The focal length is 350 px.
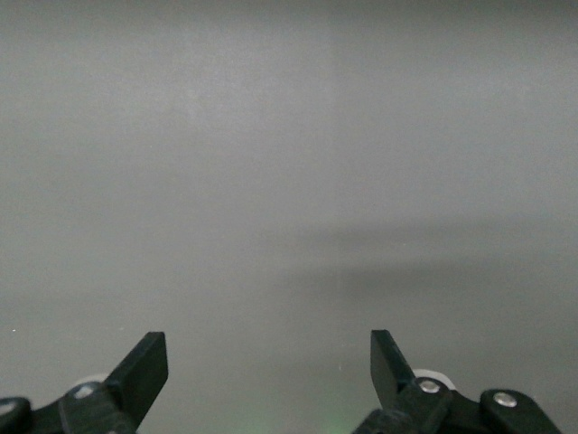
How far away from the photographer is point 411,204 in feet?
1.846

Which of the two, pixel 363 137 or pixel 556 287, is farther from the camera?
pixel 556 287

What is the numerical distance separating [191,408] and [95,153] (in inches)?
18.82

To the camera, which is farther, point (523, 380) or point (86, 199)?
point (523, 380)

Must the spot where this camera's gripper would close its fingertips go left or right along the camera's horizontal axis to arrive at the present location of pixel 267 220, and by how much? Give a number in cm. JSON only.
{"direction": "left", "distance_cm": 2.9}

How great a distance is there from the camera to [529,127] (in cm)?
53.8

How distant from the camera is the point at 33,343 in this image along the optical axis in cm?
61.2

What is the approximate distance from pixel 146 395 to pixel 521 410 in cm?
12.3

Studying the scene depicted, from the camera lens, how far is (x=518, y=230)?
1.878 ft

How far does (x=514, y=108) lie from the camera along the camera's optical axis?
1.745ft

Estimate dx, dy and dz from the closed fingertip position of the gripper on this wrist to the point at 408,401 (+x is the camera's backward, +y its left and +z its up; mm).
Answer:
(65, -44, 11)

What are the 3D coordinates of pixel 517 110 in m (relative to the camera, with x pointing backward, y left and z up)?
(-0.533, -0.347, 0.169)

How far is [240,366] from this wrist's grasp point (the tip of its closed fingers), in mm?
507

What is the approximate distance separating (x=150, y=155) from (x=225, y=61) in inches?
7.23

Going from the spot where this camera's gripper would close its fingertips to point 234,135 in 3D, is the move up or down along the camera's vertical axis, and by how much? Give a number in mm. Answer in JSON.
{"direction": "up", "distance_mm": 194}

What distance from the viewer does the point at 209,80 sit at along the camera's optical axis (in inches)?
20.55

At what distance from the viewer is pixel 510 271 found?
0.588m

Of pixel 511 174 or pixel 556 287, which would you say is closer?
pixel 511 174

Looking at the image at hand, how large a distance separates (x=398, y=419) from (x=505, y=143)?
22.75 inches

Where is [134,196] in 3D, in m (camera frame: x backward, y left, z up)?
(-0.558, 0.252, 0.039)

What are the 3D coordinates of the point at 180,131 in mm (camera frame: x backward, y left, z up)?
(-537, 172, 137)

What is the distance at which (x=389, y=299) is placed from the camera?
597mm

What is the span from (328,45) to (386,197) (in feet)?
0.807

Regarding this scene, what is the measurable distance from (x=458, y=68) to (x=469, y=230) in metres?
0.252

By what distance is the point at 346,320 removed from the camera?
0.605 meters
